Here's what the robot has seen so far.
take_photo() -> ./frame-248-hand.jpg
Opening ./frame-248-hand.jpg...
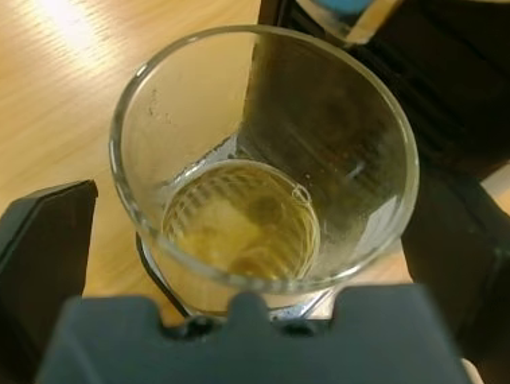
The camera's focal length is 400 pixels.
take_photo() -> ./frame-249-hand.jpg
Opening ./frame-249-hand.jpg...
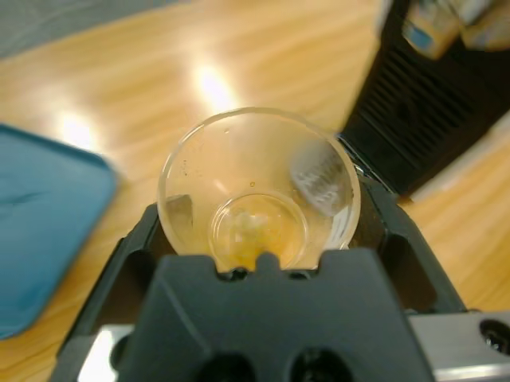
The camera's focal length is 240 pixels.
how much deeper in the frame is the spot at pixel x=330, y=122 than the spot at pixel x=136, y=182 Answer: 4.2 cm.
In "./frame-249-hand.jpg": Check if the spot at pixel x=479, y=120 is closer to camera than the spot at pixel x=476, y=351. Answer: No.
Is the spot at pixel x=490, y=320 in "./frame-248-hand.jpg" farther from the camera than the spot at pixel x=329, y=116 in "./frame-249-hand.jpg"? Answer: No.
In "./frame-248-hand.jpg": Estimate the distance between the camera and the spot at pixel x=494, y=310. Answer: 8.0 cm.
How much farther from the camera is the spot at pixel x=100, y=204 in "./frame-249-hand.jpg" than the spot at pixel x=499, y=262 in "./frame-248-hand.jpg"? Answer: 13.7 cm.
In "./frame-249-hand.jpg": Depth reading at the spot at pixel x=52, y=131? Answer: 24.8 cm.
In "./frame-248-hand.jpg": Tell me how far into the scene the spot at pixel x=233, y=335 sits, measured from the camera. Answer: 5.1 cm.
